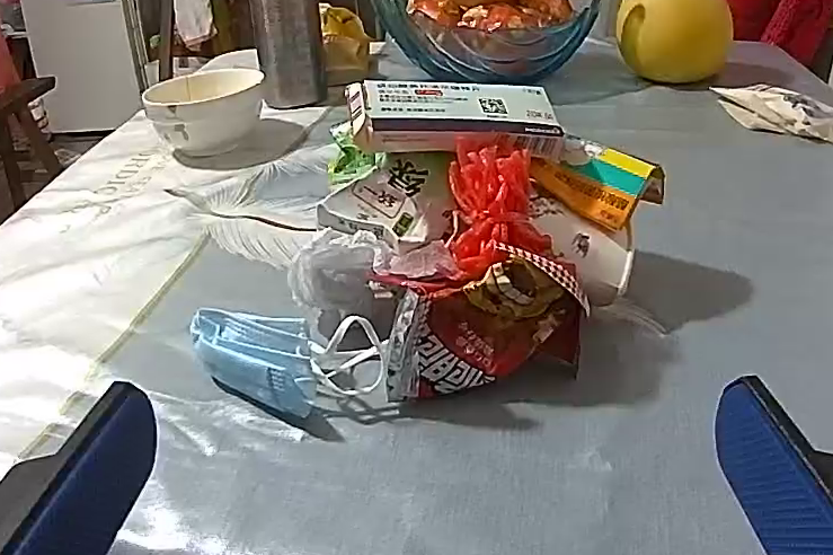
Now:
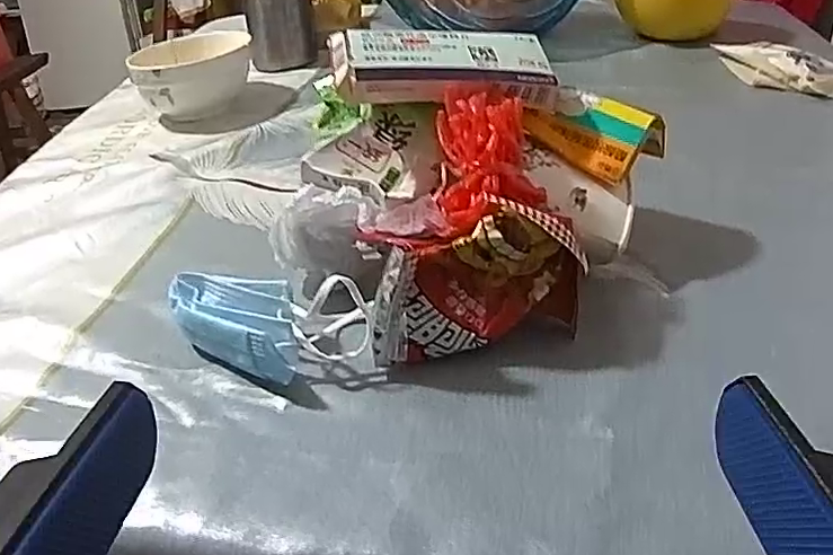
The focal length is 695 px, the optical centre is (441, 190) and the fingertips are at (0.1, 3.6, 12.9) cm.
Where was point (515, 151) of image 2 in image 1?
[523, 200]
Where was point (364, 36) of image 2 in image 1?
[381, 87]
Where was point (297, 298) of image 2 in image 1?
[313, 335]
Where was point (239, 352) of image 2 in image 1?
[259, 386]
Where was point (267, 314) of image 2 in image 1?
[286, 350]
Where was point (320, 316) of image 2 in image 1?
[337, 353]
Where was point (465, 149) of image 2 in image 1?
[476, 198]
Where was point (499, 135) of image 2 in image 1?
[508, 187]
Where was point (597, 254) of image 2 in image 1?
[599, 297]
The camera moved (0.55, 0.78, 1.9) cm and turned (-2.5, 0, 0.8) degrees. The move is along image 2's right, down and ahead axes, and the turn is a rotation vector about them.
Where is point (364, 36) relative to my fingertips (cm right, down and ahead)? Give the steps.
Match in image 1: (381, 87)
Lens distortion: too large to triangulate
Depth by eye ~ 34.0 cm
Right of the camera ~ -3.8 cm
Down from the camera ~ -7.7 cm
Offset = (right, down, depth) - fingertips = (-3.8, -7.7, 34.0) - (0.1, 3.6, 12.9) = (-3.9, -11.3, 21.1) cm
Between the fingers? no
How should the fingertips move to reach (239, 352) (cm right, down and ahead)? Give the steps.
Match in image 1: (259, 386)
Lens distortion: small
Without the rotation = (259, 386) rotated by (2.5, 0, -0.8) degrees = (264, 356)
Disparity in x = 264 - 239 = 25 px
Pixels from centre = 264 - 441 = -177 px
Depth = (focal length * move right - pixels from centre * move ahead) / disparity = (695 * 0.55 - (-177) * 1.9) / 25 = (382.25 - (-336.3)) / 25 = 718.55 / 25 = 28.7 cm
Right of the camera ~ -8.8 cm
Down from the camera ~ 7.0 cm
Offset = (right, down, depth) - fingertips = (-8.8, 7.0, 28.7) - (0.1, 3.6, 12.9) = (-8.9, 3.4, 15.8) cm
Between the fingers? no
